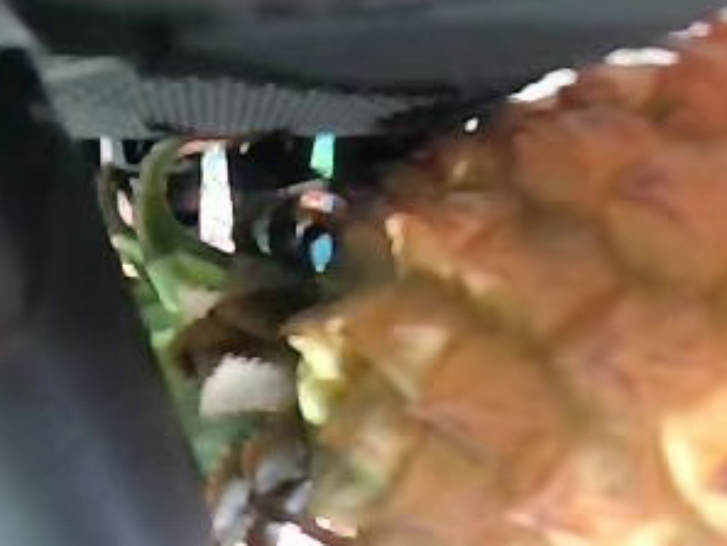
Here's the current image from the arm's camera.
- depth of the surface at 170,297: 112 millimeters
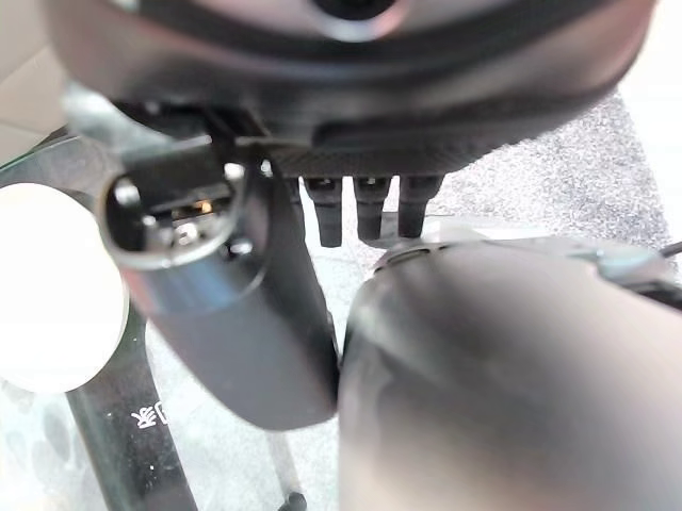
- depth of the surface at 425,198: 124 millimeters
